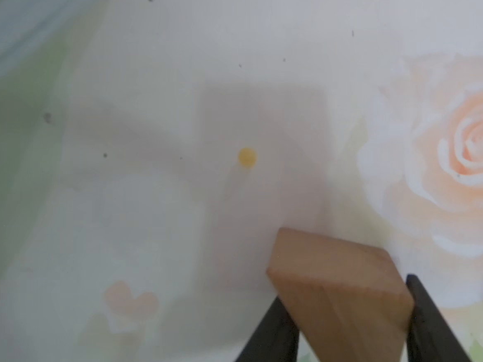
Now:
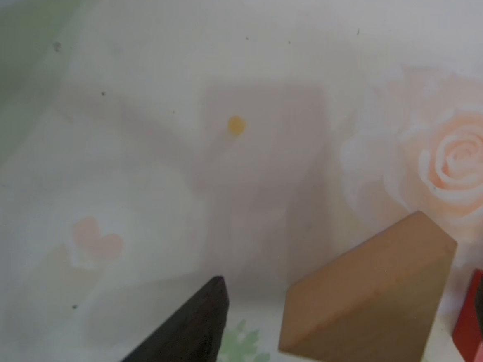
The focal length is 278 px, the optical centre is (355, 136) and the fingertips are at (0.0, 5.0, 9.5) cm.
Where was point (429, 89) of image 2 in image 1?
[436, 76]
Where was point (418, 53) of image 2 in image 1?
[418, 41]
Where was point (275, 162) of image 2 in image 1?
[292, 185]
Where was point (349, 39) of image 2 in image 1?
[343, 43]
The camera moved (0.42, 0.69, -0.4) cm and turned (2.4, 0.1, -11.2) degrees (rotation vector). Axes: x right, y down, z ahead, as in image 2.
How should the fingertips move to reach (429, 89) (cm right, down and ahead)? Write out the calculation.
In image 1: (436, 76)
Lens distortion: small
Without the rotation = (436, 76) rotated by (-2.4, -0.1, 11.2) degrees = (444, 105)
Parallax in y = 105 − 89 = 16 px
Pixels from centre = 105 − 136 = -31 px
Depth = (focal length × move down − pixels from centre × move ahead) / parallax = (278 × 0.69 − (-31) × (-0.4)) / 16 = (191.82 − 12.4) / 16 = 179.42 / 16 = 11.2 cm
Right of the camera = (x − centre x) × depth / focal length = (429 − 355) × 11.2 / 278 = 3.0 cm
Down from the camera = (y − centre y) × depth / focal length = (89 − 136) × 11.2 / 278 = -1.9 cm
From the fingertips = (right, down, depth) − fingertips = (3.0, -1.9, 11.2) − (0.0, 5.0, 9.5) = (3.0, -6.9, 1.7) cm
Between the fingers? no
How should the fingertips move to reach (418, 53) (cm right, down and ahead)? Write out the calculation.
In image 1: (418, 41)
Lens distortion: small, but non-square pixels can throw off triangulation
Depth by eye ≈ 10.8 cm
Right of the camera ≈ 2.5 cm
Down from the camera ≈ -3.0 cm
From the fingertips = (right, down, depth) − fingertips = (2.5, -3.0, 10.8) − (0.0, 5.0, 9.5) = (2.5, -8.0, 1.3) cm
Between the fingers? no
